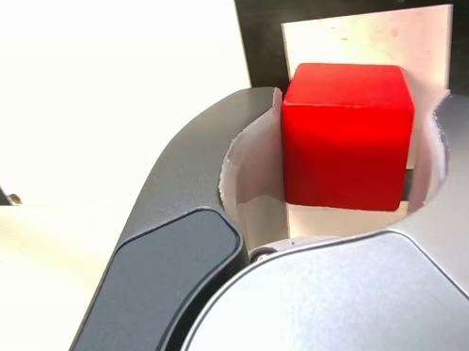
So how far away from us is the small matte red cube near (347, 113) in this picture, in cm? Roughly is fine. 11
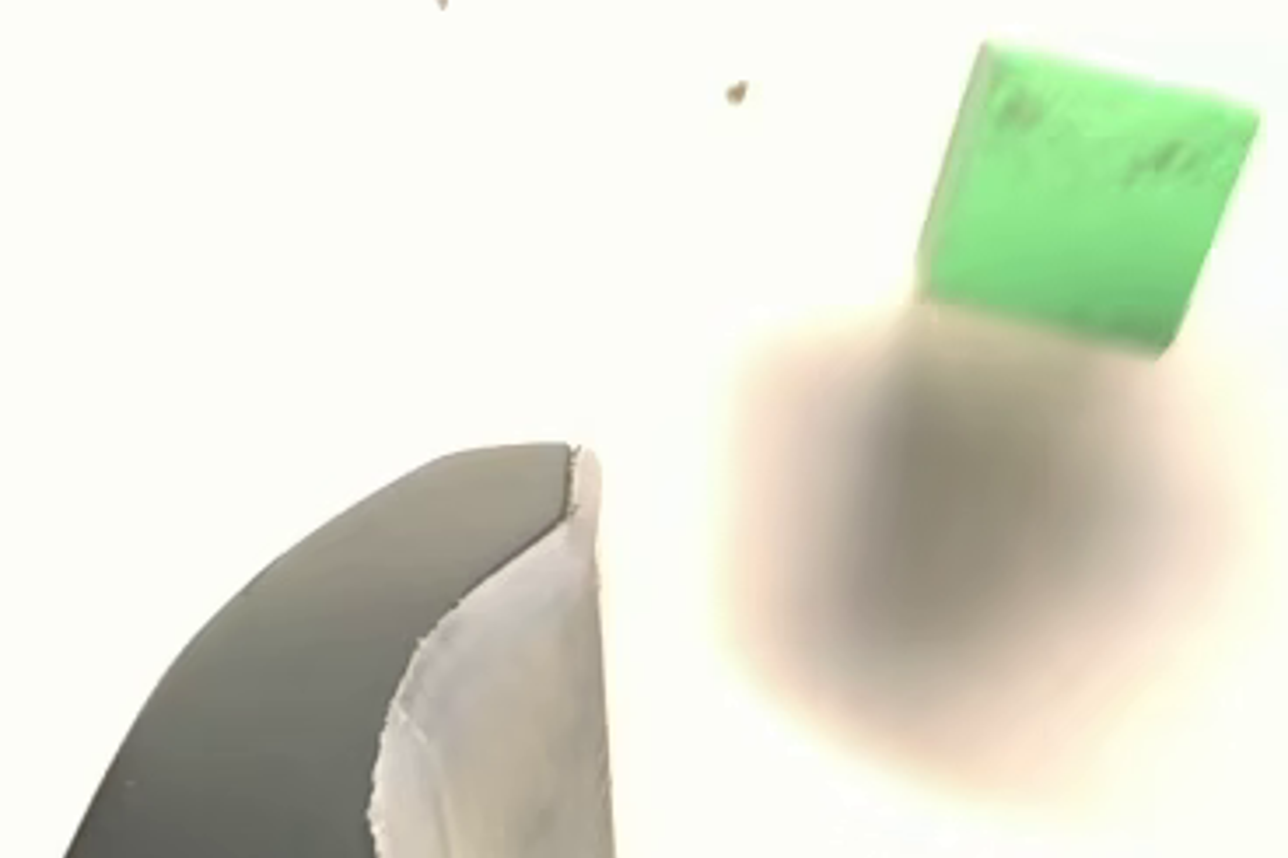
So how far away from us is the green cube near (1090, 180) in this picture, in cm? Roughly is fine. 21
